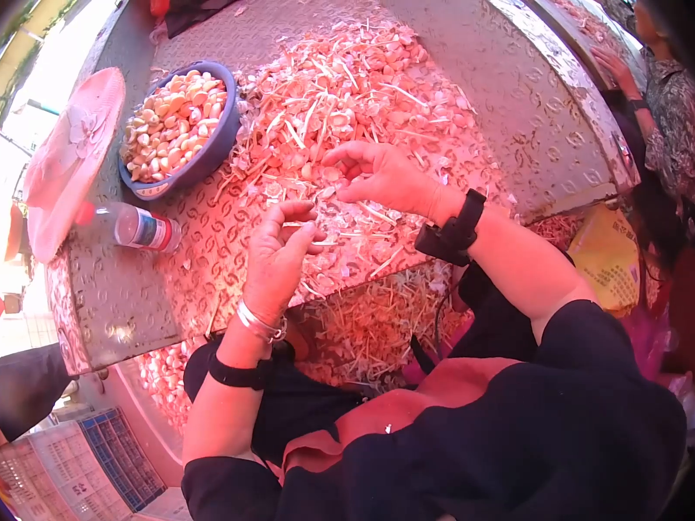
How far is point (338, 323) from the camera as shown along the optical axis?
0.693m

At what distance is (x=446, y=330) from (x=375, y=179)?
562 millimetres

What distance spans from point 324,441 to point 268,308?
189 mm

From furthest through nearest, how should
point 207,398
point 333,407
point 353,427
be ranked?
point 333,407
point 353,427
point 207,398

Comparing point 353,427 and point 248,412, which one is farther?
point 353,427

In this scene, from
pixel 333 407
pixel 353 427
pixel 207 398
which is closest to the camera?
pixel 207 398

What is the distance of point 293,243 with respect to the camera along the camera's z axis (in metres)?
0.260

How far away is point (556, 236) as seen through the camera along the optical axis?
0.691 meters

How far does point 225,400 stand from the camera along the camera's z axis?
22.2 centimetres

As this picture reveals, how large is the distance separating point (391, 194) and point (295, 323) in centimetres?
56.8

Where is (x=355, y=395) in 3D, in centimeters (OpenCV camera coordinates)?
(1.6, 23.8, 43.1)

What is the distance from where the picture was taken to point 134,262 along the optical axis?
1.191 ft

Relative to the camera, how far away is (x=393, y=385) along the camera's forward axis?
0.711m

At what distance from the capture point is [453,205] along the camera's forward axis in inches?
10.03

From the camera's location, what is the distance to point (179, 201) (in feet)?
1.461

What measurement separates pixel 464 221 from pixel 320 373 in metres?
0.644

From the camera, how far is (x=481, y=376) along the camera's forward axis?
23.8 cm

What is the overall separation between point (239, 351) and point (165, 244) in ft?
0.961

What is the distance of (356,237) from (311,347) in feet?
1.498

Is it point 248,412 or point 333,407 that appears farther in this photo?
point 333,407

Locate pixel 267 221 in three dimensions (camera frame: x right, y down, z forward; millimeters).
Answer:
(-80, -40, 259)

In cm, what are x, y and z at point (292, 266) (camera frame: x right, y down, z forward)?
(-5.1, 0.5, 24.5)
